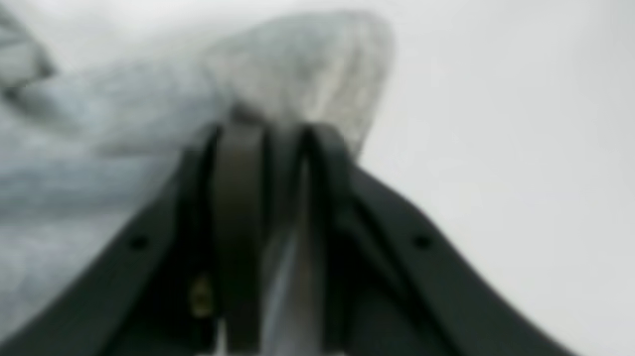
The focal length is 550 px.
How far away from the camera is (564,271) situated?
120 mm

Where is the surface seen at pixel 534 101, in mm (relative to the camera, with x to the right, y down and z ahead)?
(47, -17, 124)

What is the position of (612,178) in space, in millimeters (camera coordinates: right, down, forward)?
(62, 0, 119)

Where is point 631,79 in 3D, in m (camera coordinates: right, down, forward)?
(0.065, -0.020, 0.118)

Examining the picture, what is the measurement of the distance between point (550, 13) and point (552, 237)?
49 mm

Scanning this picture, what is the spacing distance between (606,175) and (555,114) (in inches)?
0.65

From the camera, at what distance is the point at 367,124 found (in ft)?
0.429

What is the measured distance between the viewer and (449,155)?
0.129 meters

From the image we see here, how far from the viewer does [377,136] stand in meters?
0.132

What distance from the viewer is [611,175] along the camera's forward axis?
0.389 ft

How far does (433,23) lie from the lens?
132mm

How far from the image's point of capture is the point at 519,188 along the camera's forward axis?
0.407 ft

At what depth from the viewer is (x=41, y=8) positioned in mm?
172

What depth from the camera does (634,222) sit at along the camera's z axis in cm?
11.7
